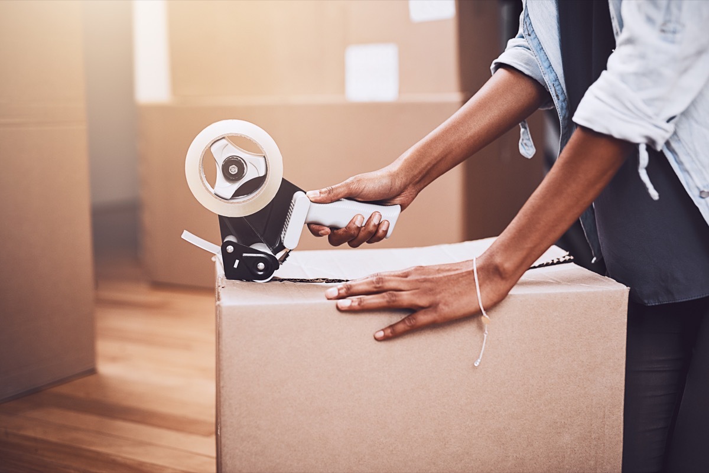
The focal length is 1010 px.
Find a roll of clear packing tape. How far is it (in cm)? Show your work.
Pixel: (208, 191)
Edge pixels: (189, 145), (276, 192)
Span in pixels = sqrt((276 - 189)**2 + (192 - 145)**2) = 99 px
Actual span ~ 10.7 cm
Distance = focal length * actual span / span in pixels = 1010 * 10.7 / 99 = 109.2 cm
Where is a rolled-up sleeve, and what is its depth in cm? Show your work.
Pixel: (522, 62)
Edge pixels: (507, 42), (553, 106)
Span in pixels = sqrt((553 - 507)**2 + (106 - 42)**2) = 79 px
Actual span ~ 9.8 cm
Distance = focal length * actual span / span in pixels = 1010 * 9.8 / 79 = 125.3 cm
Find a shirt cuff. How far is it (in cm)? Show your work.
Pixel: (620, 114)
Edge pixels: (584, 95), (669, 138)
Span in pixels = sqrt((669 - 584)**2 + (138 - 95)**2) = 95 px
Actual span ~ 9.5 cm
Distance = focal length * actual span / span in pixels = 1010 * 9.5 / 95 = 101.0 cm
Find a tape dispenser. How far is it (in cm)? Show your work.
Pixel: (259, 200)
Edge pixels: (186, 156), (389, 237)
Span in pixels = sqrt((389 - 186)**2 + (237 - 156)**2) = 219 px
Actual span ~ 24.4 cm
Distance = focal length * actual span / span in pixels = 1010 * 24.4 / 219 = 112.5 cm
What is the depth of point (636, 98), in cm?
100.1
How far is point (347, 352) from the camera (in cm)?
105.3
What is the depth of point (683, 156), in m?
1.070
